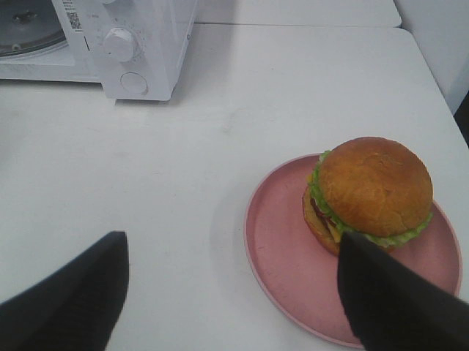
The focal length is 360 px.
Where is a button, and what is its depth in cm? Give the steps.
Position in the image: (134, 83)
Endpoints: (121, 78), (147, 87)
Span in pixels = sqrt((147 - 121)^2 + (87 - 78)^2) = 28 px
Actual span ≈ 3.6 cm
Distance from the camera = focal length * actual span / span in pixels = 360 * 3.6 / 28 = 46.3 cm
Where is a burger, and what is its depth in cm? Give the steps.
Position in the image: (370, 188)
Endpoints: (303, 199), (431, 189)
Span in pixels = sqrt((431 - 303)^2 + (199 - 189)^2) = 128 px
Actual span ≈ 11.9 cm
Distance from the camera = focal length * actual span / span in pixels = 360 * 11.9 / 128 = 33.5 cm
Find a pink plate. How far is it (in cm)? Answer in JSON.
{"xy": [295, 270], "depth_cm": 35.9}
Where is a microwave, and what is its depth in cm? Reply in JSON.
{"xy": [126, 45], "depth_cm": 43.7}
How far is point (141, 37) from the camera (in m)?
0.446
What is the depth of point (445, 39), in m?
0.553
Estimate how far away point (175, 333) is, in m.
0.328
